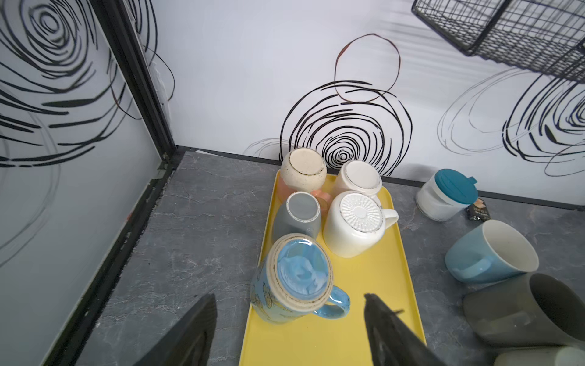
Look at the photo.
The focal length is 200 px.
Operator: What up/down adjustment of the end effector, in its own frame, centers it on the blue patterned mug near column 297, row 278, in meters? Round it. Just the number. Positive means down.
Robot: 0.10
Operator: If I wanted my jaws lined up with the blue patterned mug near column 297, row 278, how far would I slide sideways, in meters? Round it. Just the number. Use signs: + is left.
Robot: -0.01
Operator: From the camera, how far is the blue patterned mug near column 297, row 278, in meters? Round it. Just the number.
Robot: 0.23
